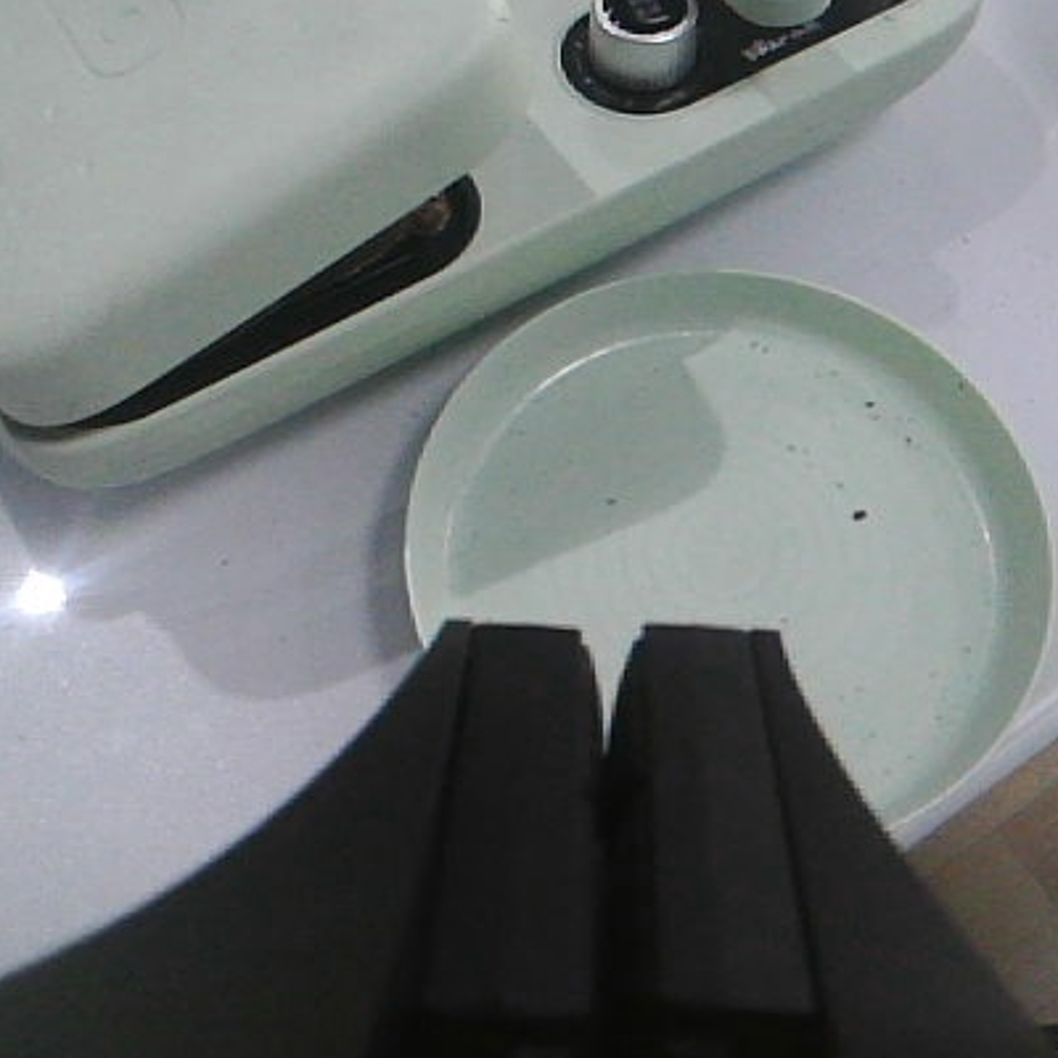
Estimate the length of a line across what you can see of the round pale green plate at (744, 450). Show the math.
True size ≈ 18.3 cm
Edges: (455, 394), (1046, 633)
Size in the image = √((1046 − 455)² + (633 − 394)²) = 637 px
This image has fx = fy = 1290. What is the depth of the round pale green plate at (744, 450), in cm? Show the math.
Depth = focal length × true size ÷ size in the image = 1290 × 18.3 ÷ 637 = 37.1 cm
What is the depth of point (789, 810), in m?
0.089
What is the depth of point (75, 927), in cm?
33.4
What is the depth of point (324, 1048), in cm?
6.3
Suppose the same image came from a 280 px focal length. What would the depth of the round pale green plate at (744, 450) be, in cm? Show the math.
Depth = focal length × true size ÷ size in the image = 280 × 18.3 ÷ 637 = 8.0 cm
